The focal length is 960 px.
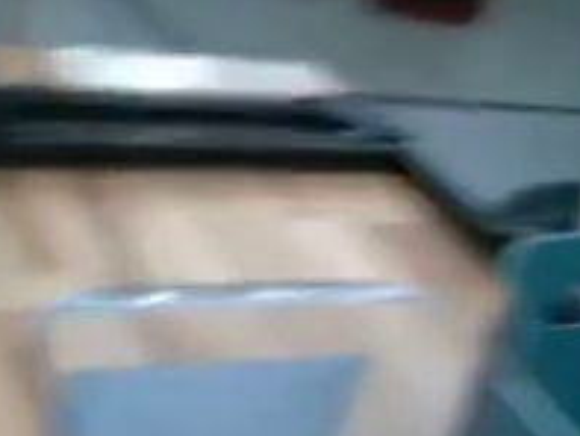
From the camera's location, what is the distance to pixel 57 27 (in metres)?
2.636

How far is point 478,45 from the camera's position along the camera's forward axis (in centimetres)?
361.2

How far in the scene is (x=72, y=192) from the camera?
0.524 meters

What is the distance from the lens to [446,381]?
0.480 metres

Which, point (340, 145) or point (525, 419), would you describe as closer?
point (525, 419)

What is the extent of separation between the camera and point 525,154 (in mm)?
2883

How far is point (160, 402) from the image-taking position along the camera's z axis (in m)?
0.311

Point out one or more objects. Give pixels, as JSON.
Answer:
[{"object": "clear bin", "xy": [210, 408]}]

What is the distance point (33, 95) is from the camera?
569mm

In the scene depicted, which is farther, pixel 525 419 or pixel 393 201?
pixel 393 201

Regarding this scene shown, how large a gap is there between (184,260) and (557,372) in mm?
194

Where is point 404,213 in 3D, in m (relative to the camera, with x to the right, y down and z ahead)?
(0.070, -0.001, 0.625)

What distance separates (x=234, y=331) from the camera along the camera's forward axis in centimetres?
46.3

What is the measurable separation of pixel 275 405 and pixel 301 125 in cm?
34.3

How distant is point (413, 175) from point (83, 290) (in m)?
0.280

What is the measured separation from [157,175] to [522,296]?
10.89 inches

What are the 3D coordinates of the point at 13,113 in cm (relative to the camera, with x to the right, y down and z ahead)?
(-16.0, -6.0, 54.5)
